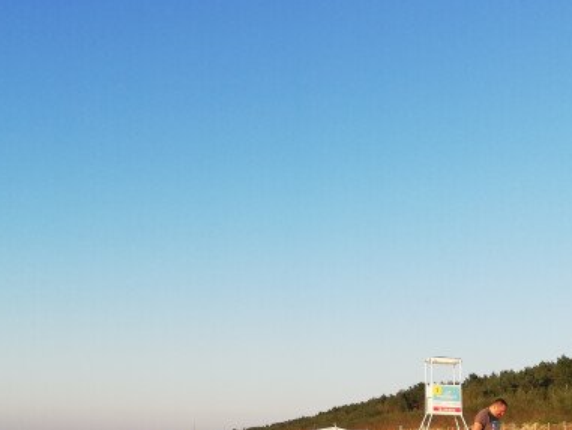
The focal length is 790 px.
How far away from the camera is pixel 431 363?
2018 centimetres

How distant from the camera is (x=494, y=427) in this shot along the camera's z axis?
12.7 m

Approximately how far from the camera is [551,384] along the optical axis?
76.6 metres

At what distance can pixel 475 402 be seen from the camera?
74429 mm

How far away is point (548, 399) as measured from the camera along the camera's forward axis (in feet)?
215
